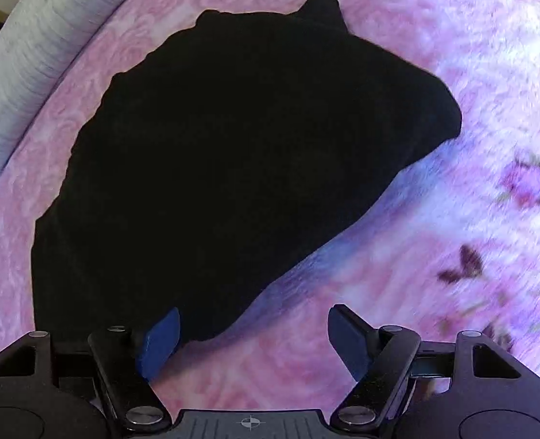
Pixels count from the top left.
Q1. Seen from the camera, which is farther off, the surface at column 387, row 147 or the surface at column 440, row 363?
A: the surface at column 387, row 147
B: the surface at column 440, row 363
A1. A

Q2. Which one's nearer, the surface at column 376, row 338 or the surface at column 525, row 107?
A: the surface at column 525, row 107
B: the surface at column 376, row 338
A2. B

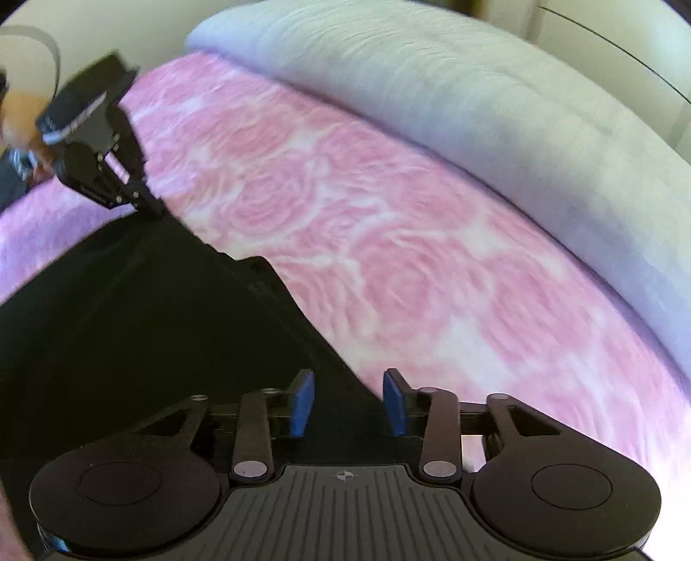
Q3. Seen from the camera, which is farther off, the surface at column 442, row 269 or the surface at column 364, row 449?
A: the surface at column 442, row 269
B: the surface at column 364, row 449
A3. A

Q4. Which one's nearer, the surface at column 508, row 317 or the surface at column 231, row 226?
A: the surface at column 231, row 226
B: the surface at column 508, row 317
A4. B

